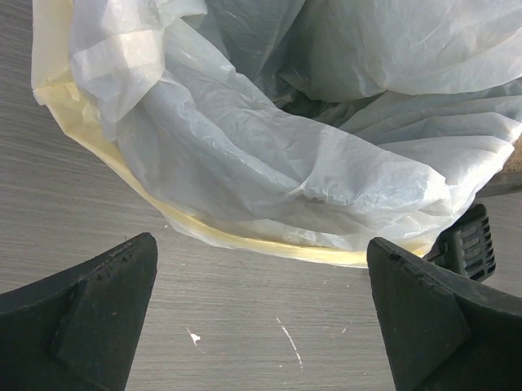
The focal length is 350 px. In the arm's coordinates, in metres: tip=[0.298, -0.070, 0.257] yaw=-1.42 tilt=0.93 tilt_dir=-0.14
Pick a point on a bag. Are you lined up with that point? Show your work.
Bag: pixel (267, 182)
Where the gripper would land if lowered straight down: (232, 230)
Gap right in the image ≈ -0.006 m, after correcting for the viewing angle (in raw pixels, the point is right of the landing spot)
Gap up in the image ≈ 0.023 m
Image right, in the arm's axes = (cos(yaw), sin(yaw)) = (cos(-1.42), sin(-1.42)) = (0.150, -0.989)
Image up, in the arm's axes = (-sin(yaw), cos(yaw)) = (0.989, 0.150)
Move = gap right × image right + gap up × image up = -0.006 × (0.150, -0.989) + 0.023 × (0.989, 0.150) = (0.022, 0.009) m
New position = tip + move = (0.298, -0.070) + (0.022, 0.009) = (0.320, -0.061) m
Distance to move = √(0.022² + 0.009²) = 0.024 m
Lined up (within 0.02 m)? 0.024 ≥ 0.02, so no
